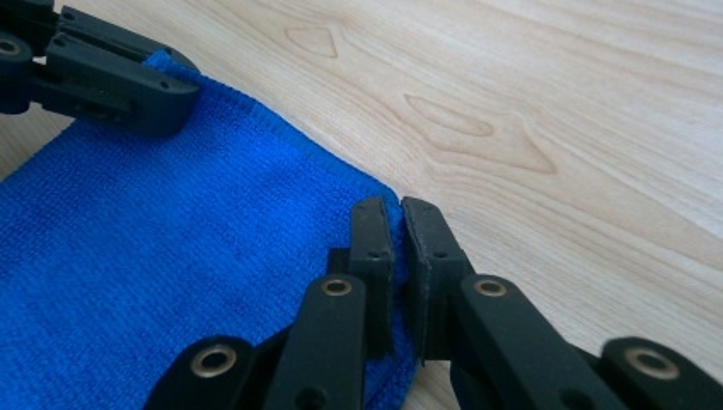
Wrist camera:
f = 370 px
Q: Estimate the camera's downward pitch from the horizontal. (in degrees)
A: 64
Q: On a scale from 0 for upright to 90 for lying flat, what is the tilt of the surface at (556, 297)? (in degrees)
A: 90
